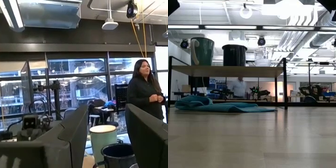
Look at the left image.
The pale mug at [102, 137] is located 41.0 centimeters from the end effector's fingertips.
